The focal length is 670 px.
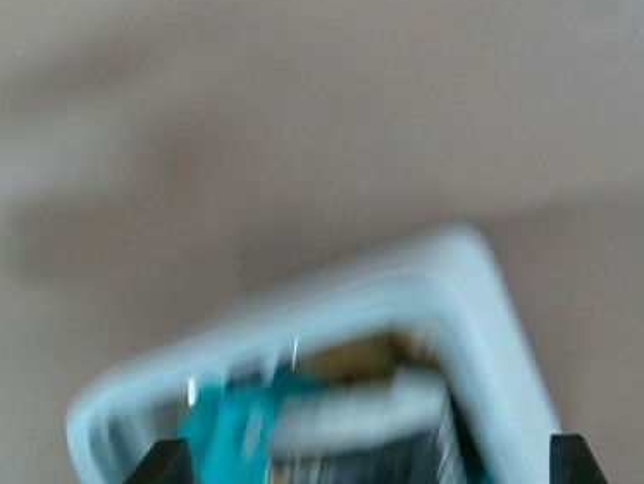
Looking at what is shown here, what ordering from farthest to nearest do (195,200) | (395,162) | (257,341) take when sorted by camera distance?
(195,200) > (395,162) > (257,341)

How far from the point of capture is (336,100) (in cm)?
31.3

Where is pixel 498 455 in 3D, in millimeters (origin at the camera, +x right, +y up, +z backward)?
(63, -76, -233)

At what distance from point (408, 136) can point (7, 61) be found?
0.705 ft

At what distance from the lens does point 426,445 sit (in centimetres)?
23.3

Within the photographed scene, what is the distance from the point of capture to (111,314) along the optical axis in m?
0.38

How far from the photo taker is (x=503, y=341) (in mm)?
267

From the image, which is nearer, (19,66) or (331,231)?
(331,231)

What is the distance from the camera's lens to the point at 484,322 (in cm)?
25.2

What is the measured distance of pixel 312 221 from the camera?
0.33 m

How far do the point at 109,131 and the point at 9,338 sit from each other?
140 mm

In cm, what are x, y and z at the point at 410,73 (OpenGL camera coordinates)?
(4.1, 7.7, -29.9)

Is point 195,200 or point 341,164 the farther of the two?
point 195,200

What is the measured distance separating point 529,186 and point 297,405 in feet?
0.46

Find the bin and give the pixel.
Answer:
(507,347)

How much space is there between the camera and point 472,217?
305mm

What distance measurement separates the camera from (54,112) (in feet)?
1.20

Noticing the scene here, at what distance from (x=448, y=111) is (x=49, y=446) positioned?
1.000ft
